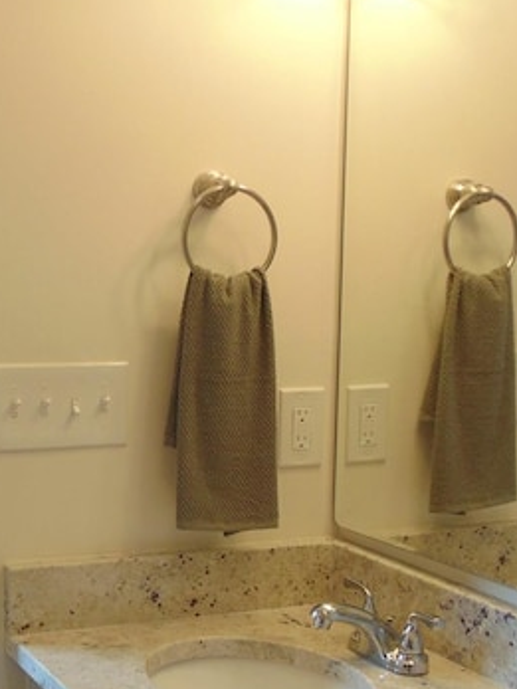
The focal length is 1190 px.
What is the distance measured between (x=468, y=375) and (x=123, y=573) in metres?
0.59

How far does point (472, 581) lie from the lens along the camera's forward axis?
1716mm

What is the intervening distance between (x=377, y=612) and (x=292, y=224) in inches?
24.5

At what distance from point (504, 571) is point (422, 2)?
0.81 m

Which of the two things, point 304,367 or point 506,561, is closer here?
point 506,561

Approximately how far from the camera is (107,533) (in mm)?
1819

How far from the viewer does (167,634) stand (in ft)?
5.80

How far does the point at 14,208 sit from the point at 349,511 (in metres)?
0.73

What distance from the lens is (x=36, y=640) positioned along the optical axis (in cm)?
172

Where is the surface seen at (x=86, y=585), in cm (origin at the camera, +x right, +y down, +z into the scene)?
(-26, 36, 177)

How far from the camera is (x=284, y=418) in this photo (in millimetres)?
1953

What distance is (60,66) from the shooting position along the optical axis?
1746mm

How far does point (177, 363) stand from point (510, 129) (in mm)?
561

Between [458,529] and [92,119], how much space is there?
2.62ft

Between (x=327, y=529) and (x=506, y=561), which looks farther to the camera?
(x=327, y=529)

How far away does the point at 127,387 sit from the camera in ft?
5.96

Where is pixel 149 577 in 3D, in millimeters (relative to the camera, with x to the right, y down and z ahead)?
(-167, 361, 1825)

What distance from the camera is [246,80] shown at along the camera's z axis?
1881mm

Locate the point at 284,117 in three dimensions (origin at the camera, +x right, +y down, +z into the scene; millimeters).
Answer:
(35, -345, 1917)

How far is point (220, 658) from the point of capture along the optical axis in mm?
1771
